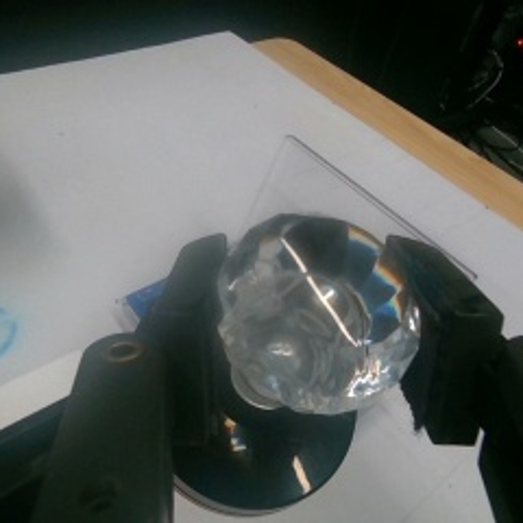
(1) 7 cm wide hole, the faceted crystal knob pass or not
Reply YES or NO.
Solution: YES
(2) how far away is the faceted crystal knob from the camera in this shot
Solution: around 8.1 cm
